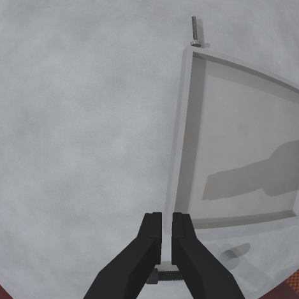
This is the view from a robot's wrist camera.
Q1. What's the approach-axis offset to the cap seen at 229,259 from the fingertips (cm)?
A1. about 3.3 centimeters

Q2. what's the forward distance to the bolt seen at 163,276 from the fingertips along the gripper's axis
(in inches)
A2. about 0.7 inches

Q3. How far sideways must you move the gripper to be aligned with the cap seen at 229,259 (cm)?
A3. 6.8 centimeters to the right

